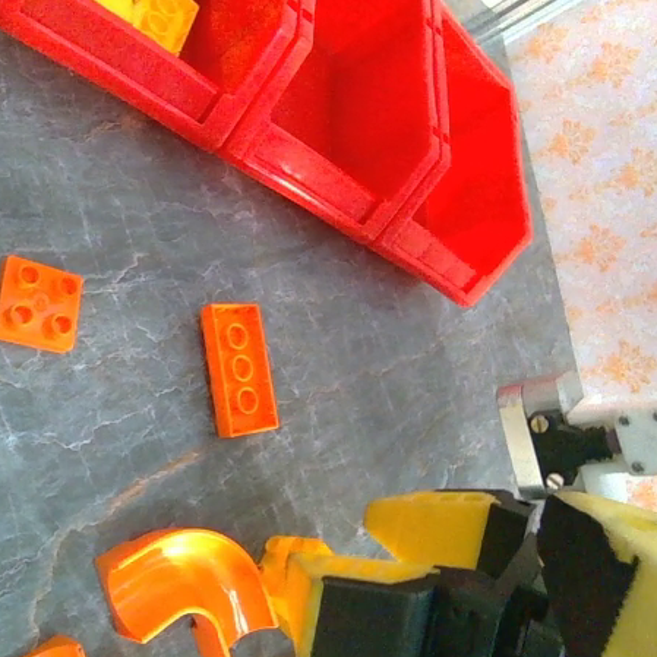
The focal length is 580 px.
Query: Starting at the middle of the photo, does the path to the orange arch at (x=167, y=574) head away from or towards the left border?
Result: Towards.
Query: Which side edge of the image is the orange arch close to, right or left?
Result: Left.
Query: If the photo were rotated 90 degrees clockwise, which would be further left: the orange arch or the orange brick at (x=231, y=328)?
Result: The orange arch.
